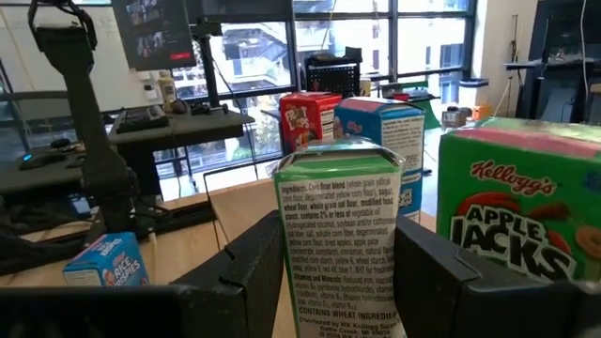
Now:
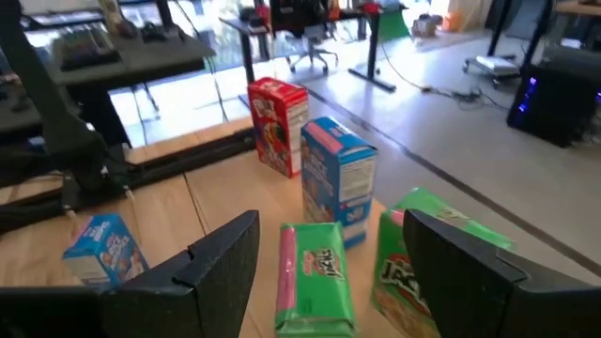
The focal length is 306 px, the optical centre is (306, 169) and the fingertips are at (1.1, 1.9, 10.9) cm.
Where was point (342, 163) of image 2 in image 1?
[383, 119]
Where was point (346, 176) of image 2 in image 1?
[388, 138]
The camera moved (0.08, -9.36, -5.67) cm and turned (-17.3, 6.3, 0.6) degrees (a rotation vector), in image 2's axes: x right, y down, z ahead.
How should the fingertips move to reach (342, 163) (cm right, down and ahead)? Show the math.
Same point in image 1: (383, 119)
Lens distortion: small
With the camera's turn undone = (383, 119) rotated by (17.3, -6.3, -0.6) degrees = (353, 18)
Disparity in y = 18 - 163 = -145 px
Pixels from centre = 18 - 169 = -151 px
Depth = (focal length * move down - pixels from centre * move ahead) / disparity = (306 * (-9.36) - (-151) * (-5.67)) / (-145) = (-2864.16 - 856.17) / (-145) = -3720.33 / (-145) = 25.7 cm
Right of the camera = (x - centre x) * depth / focal length = (342 - 306) * 25.7 / 306 = 3.0 cm
Down from the camera = (y - centre y) * depth / focal length = (163 - 169) * 25.7 / 306 = -0.5 cm
From the fingertips = (right, down, depth) - fingertips = (3.0, -0.5, 25.7) - (1.1, 1.9, 10.9) = (1.9, -2.4, 14.8) cm
Between the fingers? no
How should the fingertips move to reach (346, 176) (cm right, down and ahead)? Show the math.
Same point in image 1: (388, 138)
Lens distortion: small
With the camera's turn undone = (388, 138) rotated by (17.3, -6.3, -0.6) degrees = (357, 40)
Disparity in y = 40 - 176 = -136 px
Pixels from centre = 40 - 169 = -129 px
Depth = (focal length * move down - pixels from centre * move ahead) / disparity = (306 * (-9.36) - (-129) * (-5.67)) / (-136) = (-2864.16 - 731.43) / (-136) = -3595.59 / (-136) = 26.4 cm
Right of the camera = (x - centre x) * depth / focal length = (346 - 306) * 26.4 / 306 = 3.5 cm
Down from the camera = (y - centre y) * depth / focal length = (176 - 169) * 26.4 / 306 = 0.6 cm
From the fingertips = (right, down, depth) - fingertips = (3.5, 0.6, 26.4) - (1.1, 1.9, 10.9) = (2.4, -1.3, 15.5) cm
Between the fingers? no
